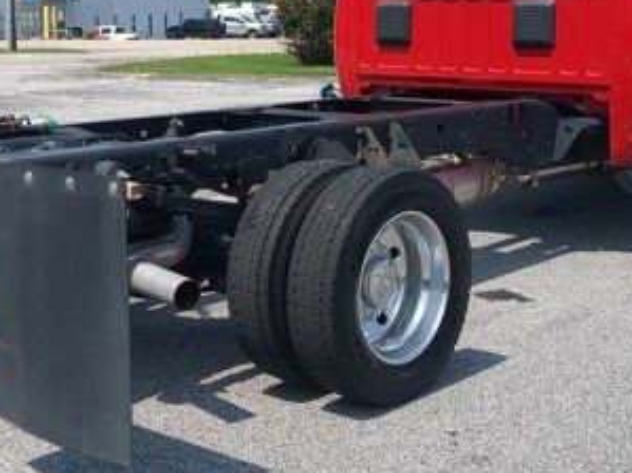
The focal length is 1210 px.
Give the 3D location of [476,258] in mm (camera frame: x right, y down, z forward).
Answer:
(931, 125, 7100)

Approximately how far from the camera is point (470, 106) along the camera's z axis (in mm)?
6169

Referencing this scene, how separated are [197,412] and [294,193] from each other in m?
0.90

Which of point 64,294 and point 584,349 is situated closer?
point 64,294

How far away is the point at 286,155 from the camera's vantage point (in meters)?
5.11

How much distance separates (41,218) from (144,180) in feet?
2.83

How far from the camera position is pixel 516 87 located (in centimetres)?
701

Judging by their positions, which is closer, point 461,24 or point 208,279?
point 208,279

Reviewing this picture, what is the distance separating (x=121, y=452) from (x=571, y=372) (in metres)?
2.15

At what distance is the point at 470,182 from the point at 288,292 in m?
2.22

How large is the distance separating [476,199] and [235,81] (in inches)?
657

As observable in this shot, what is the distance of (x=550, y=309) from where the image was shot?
5.97 meters

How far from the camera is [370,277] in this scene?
4650 mm

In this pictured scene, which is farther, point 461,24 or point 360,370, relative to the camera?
point 461,24

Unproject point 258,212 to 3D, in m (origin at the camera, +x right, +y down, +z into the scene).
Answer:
(-0.21, -0.09, 4.39)

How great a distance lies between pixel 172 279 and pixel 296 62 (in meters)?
22.8

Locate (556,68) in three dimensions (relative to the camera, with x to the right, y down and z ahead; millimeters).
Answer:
(1353, -944, 6804)

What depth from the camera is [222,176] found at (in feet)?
15.9

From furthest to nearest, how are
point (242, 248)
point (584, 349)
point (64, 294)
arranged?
point (584, 349) → point (242, 248) → point (64, 294)

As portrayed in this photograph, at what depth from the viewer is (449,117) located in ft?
19.5

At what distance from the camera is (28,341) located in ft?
12.4

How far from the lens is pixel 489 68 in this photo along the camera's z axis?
709 centimetres

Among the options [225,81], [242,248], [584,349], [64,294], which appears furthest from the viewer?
[225,81]
